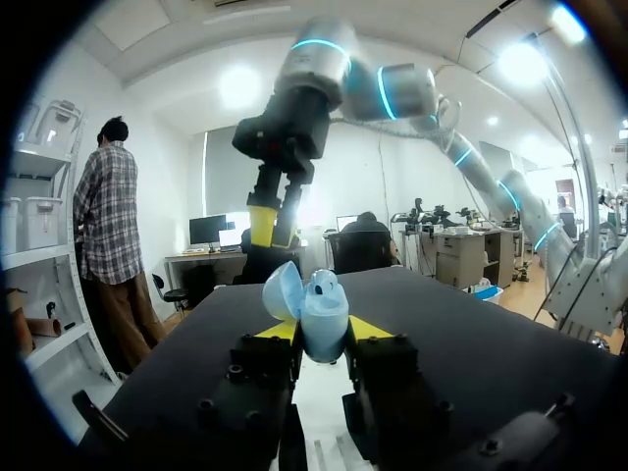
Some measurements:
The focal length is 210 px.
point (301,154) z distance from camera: 0.22 meters
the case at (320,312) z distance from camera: 0.10 meters
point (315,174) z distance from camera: 2.67 meters
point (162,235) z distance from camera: 1.85 meters
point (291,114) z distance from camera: 0.19 meters
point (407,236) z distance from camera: 2.50 meters
